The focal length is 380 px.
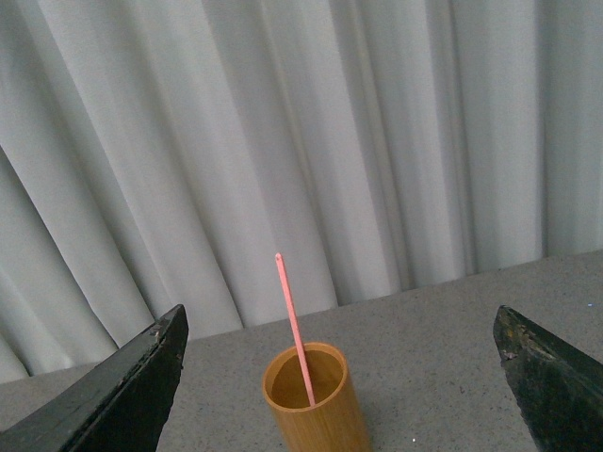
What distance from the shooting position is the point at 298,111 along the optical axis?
21.26 inches

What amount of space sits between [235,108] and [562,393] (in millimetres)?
482

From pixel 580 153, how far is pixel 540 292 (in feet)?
0.724

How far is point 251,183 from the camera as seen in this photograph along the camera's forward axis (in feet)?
1.779

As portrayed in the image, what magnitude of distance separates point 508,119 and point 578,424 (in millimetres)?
566

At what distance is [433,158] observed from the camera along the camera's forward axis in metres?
0.559

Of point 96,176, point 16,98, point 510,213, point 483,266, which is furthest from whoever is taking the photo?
point 483,266

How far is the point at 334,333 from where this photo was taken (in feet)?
1.890

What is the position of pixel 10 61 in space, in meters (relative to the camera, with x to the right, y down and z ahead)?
(-0.370, -0.215, 0.472)

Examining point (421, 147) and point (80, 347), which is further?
point (80, 347)

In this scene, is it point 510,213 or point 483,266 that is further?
point 483,266

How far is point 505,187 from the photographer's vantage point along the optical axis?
1.924 feet

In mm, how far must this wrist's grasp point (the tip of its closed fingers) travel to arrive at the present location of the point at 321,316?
538

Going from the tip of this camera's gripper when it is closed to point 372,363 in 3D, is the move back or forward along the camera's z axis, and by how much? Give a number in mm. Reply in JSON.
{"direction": "forward", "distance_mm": 402}

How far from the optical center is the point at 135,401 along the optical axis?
0.242ft

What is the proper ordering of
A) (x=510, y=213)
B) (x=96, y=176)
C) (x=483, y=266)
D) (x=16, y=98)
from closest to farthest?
(x=16, y=98), (x=96, y=176), (x=510, y=213), (x=483, y=266)

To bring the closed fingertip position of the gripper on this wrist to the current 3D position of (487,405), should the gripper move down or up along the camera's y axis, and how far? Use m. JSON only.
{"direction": "down", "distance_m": 0.168}

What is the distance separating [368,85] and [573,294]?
1.348 feet

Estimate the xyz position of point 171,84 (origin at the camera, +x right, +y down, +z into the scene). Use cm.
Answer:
(-17.8, -20.0, 50.9)

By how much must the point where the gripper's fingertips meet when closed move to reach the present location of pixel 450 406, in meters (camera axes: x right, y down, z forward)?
(0.158, 0.174, 0.315)

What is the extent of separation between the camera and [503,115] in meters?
0.542

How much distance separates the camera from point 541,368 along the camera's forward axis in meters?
0.082

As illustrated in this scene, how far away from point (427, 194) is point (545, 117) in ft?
0.665

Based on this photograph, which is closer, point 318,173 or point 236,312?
point 318,173

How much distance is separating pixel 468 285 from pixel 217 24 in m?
0.525

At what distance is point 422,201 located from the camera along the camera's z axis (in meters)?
0.599

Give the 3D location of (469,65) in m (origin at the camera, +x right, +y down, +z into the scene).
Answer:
(0.239, -0.236, 0.531)
